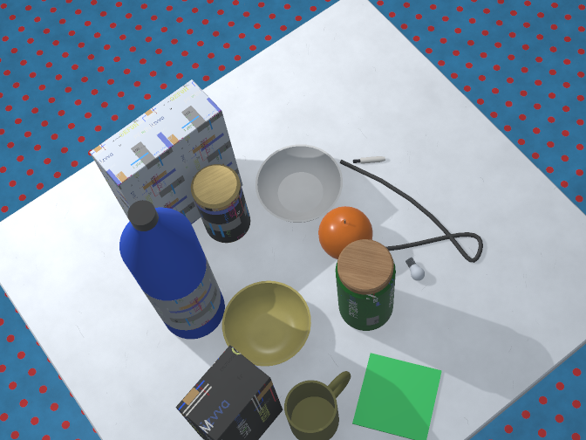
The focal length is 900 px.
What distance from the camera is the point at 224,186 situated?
118.5 centimetres

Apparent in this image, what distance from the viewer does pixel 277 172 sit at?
1313 mm

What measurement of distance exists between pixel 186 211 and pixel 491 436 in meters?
1.117

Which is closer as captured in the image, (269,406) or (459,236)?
(269,406)

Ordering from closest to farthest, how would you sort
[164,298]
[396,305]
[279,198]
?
[164,298]
[396,305]
[279,198]

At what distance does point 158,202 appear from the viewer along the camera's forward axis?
119.3cm

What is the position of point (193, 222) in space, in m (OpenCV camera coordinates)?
(-0.144, 0.003, 1.299)

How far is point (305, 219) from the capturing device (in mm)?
1266

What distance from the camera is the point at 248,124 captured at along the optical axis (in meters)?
1.366

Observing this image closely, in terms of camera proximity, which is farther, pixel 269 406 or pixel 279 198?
pixel 279 198

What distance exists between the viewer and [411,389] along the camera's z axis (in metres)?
1.172

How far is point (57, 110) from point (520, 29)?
132.1 centimetres

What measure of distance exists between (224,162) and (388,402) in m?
0.392

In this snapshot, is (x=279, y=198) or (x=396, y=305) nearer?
(x=396, y=305)

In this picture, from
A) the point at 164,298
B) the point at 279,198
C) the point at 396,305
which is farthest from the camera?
the point at 279,198

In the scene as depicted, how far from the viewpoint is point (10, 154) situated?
8.102 feet

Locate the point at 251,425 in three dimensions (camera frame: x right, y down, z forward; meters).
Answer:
(-0.050, 0.249, 1.089)

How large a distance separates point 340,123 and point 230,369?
472 mm

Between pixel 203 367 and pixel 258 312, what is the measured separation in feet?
0.346

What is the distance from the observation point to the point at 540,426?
2050mm

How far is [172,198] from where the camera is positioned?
1.210 meters

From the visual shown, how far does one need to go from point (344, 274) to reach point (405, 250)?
19.8cm

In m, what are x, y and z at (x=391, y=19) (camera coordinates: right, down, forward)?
(0.284, -0.575, 2.563)
